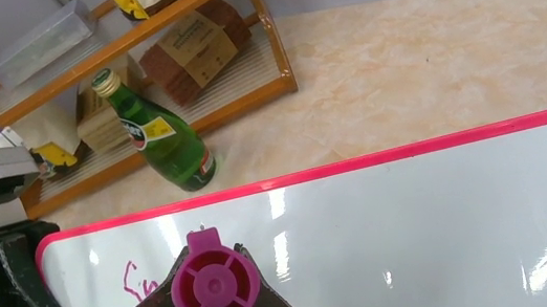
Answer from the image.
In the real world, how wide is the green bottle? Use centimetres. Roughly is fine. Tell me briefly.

The width of the green bottle is 5 centimeters.

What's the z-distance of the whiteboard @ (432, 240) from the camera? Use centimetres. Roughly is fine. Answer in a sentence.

The camera sees the whiteboard @ (432, 240) at a depth of 18 centimeters.

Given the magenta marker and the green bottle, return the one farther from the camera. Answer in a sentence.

Looking at the magenta marker and the green bottle, the one further back is the green bottle.

